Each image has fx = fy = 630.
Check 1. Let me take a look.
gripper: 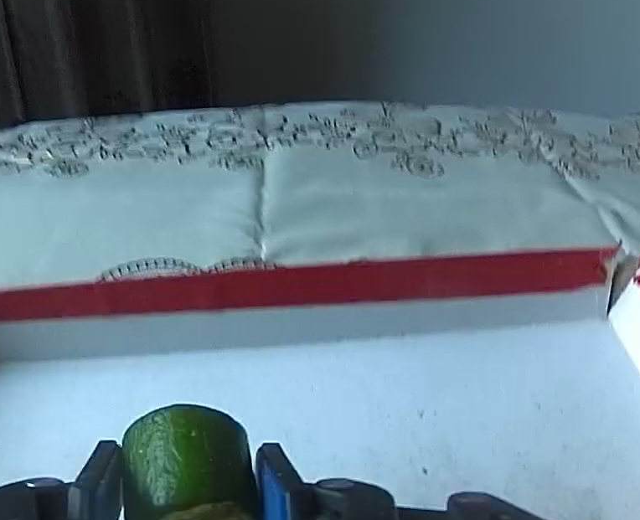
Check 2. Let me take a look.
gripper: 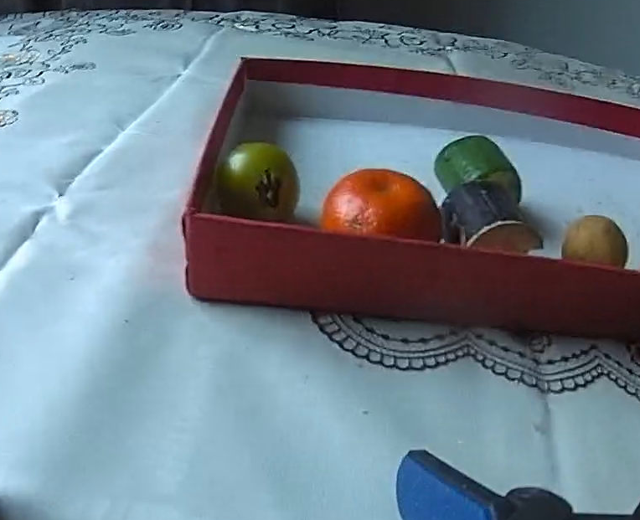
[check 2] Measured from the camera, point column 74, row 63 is 45.1 cm away.
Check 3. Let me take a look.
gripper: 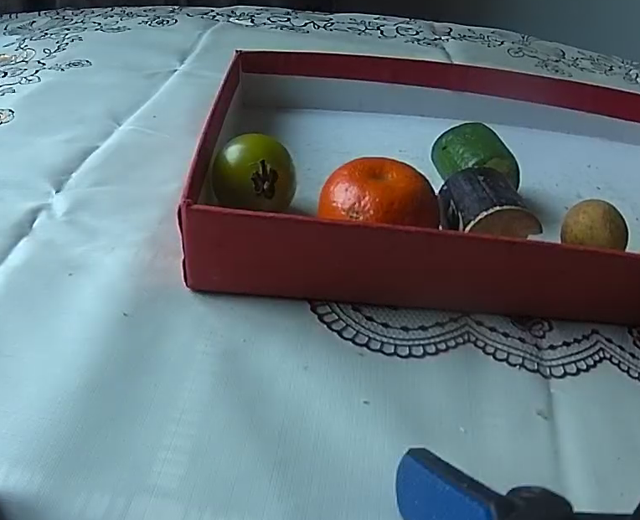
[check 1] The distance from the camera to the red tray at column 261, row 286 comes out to 24.5 cm.
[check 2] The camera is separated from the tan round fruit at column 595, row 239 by 24.1 cm.
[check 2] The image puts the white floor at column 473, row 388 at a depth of 19.7 cm.
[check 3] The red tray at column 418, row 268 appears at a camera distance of 20.9 cm.
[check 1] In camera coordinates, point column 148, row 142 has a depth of 44.9 cm.
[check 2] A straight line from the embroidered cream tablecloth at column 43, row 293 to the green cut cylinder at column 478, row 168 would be 18.8 cm long.
